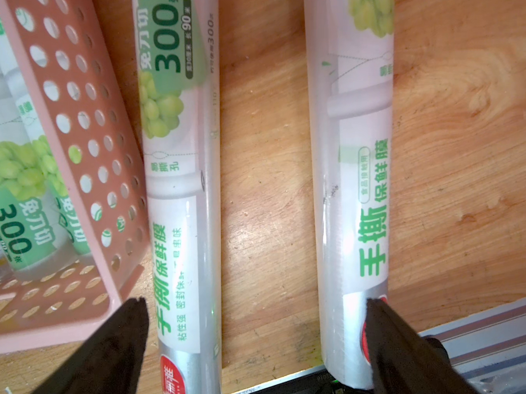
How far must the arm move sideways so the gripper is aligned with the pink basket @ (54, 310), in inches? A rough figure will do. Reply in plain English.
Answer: Measured left/right from the fingertips, the pink basket @ (54, 310) sits 5 in left.
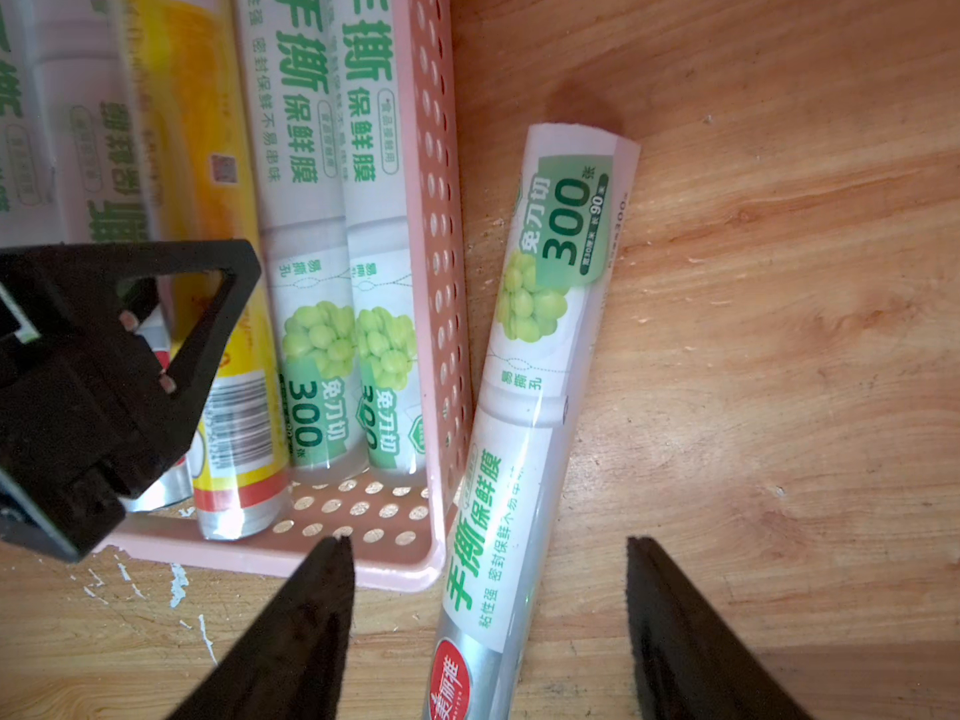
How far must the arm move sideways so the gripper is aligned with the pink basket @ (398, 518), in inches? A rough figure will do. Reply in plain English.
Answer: Measured left/right from the fingertips, the pink basket @ (398, 518) sits 2 in left.
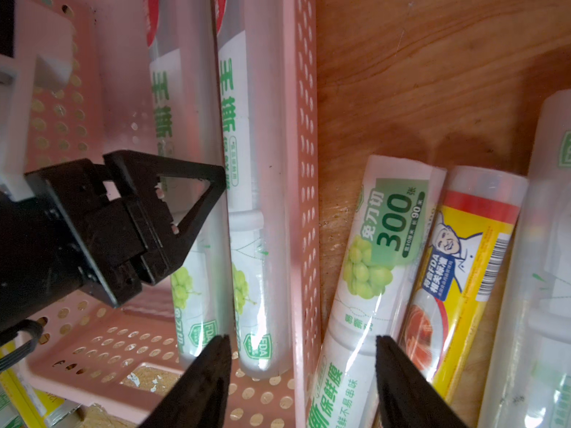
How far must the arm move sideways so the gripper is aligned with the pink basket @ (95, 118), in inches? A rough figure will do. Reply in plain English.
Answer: Measured left/right from the fingertips, the pink basket @ (95, 118) sits 9 in left.
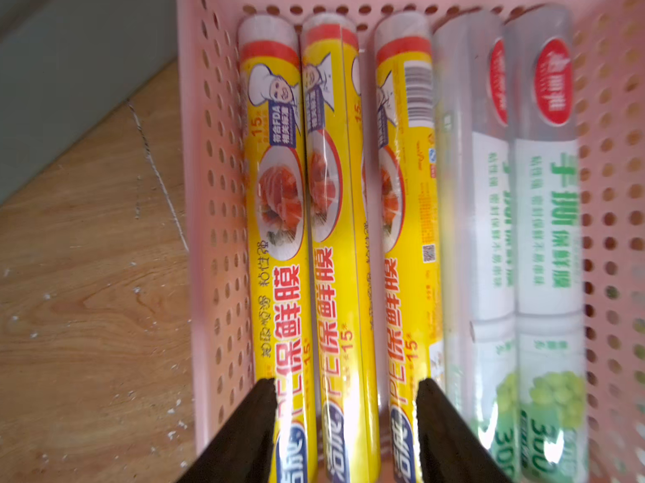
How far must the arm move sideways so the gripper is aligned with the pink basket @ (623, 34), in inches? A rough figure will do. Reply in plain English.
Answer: Measured left/right from the fingertips, the pink basket @ (623, 34) sits 7 in right.
